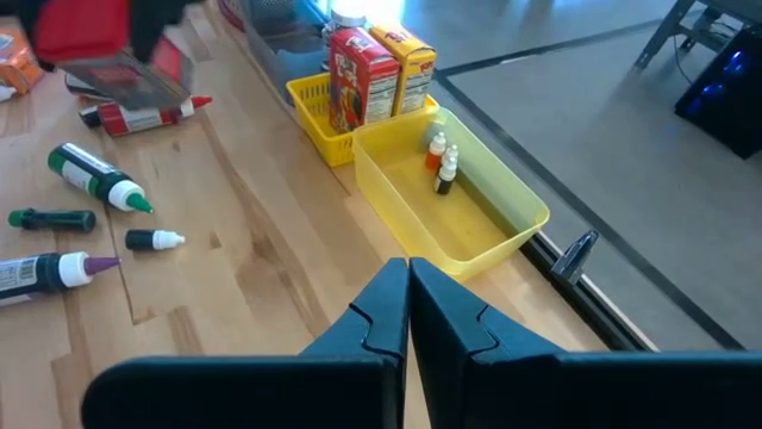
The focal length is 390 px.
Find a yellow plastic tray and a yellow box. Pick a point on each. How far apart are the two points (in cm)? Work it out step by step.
Yellow plastic tray: at (461, 228), depth ≈ 42.0 cm
Yellow box: at (411, 51), depth ≈ 39.4 cm
Gap across the image ≈ 19.0 cm
Depth gap = 42.0 - 39.4 = 2.6 cm
Straight-line distance = √(gap across the image² + depth gap²) = √(19.0² + 2.6²) = 19.2 cm
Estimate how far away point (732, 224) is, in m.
1.69
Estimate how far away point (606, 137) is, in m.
1.98
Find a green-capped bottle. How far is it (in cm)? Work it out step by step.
Pixel: (86, 172)
Opposite edges: (52, 153), (152, 208)
Apparent size = √((152 - 52)² + (208 - 153)²) = 114 px
Actual size ≈ 11.4 cm
Distance from the camera = focal length × actual size / apparent size = 390 × 11.4 / 114 = 39.0 cm
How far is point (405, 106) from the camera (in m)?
0.44
